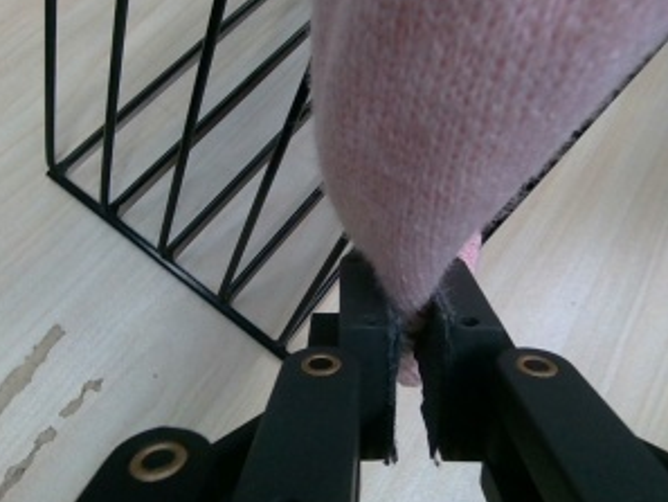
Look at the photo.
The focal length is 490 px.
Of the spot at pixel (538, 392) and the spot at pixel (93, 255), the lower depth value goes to the spot at pixel (538, 392).
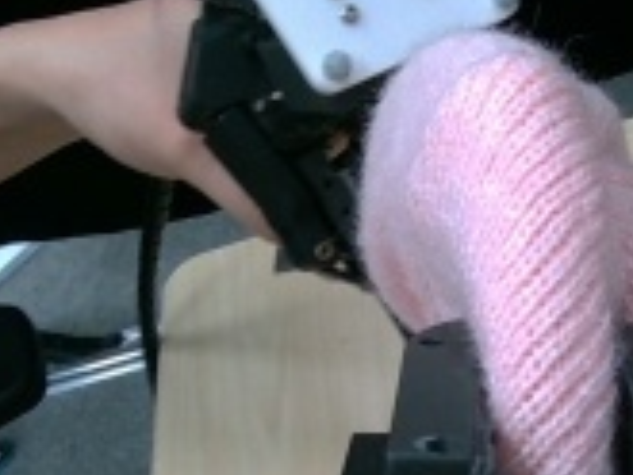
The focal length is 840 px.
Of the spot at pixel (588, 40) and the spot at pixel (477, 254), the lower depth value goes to the spot at pixel (477, 254).
